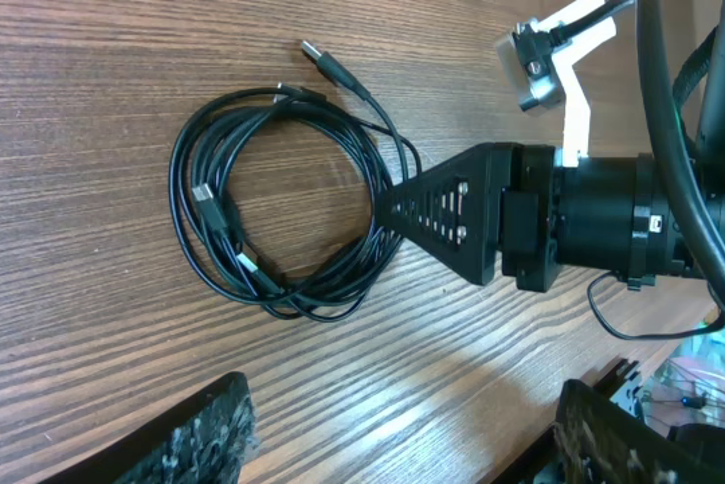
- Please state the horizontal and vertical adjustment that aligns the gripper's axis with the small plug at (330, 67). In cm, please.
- left by 4.8 centimetres and up by 5.1 centimetres
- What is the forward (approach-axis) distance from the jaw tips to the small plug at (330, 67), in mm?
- 213 millimetres
